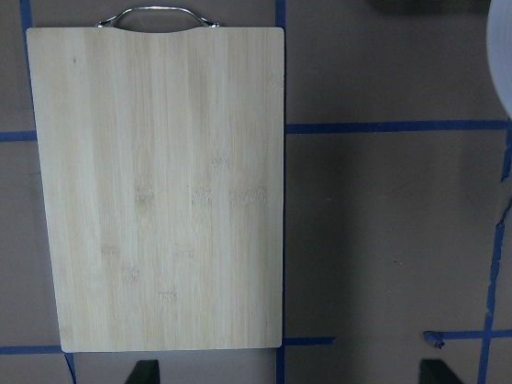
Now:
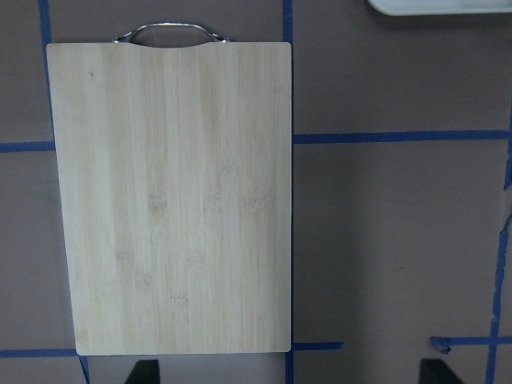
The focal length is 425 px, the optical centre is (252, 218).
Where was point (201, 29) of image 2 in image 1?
[189, 13]
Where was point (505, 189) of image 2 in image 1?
[502, 180]
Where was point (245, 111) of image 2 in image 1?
[235, 100]
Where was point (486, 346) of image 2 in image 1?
[480, 340]
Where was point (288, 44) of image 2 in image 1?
[281, 29]
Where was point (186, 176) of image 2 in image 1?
[174, 167]
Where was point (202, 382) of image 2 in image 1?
[192, 378]
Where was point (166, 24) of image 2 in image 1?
[153, 7]
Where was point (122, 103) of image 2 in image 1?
[106, 90]
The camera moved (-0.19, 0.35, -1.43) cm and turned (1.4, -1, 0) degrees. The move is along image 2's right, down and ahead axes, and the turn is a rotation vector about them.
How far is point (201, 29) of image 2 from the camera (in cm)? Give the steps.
In image 1: (189, 13)
Lens distortion: small
Corrected for the turn = (189, 13) rotated by (-1.4, 1, 0) degrees = (197, 26)
Shift in x = 197 - 201 = -4 px, too small to triangulate
Depth ≈ 42.3 cm
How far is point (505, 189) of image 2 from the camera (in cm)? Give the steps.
In image 1: (502, 180)
Lens distortion: small
Corrected for the turn = (502, 180) rotated by (-1.4, 1, 0) degrees = (512, 190)
Shift in x = 512 - 505 = 7 px, too small to triangulate
Depth ≈ 46.1 cm
